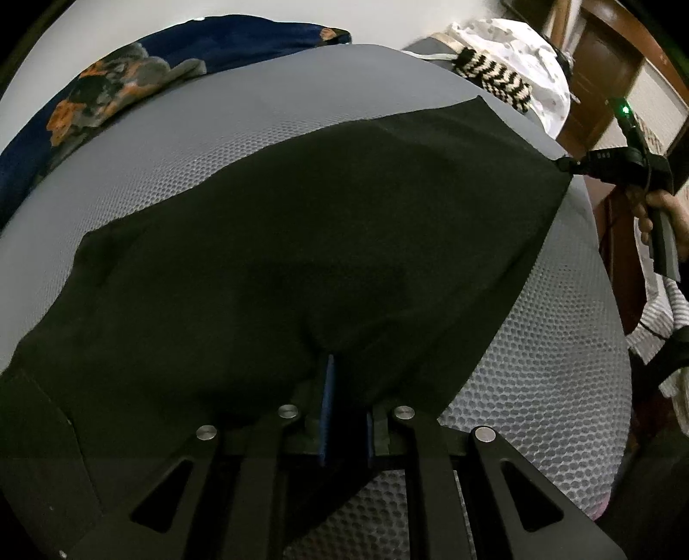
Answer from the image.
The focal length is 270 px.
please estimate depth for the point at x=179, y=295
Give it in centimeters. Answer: Estimated at 12.8 centimeters.
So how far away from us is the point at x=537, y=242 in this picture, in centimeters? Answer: That's 18.4 centimeters.
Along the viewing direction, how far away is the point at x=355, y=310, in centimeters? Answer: Depth: 13.5 centimeters.
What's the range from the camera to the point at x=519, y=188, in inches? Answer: Approximately 8.0 inches.
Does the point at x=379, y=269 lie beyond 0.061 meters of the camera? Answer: yes
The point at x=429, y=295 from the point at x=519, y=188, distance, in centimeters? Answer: 17.2 centimeters or so.
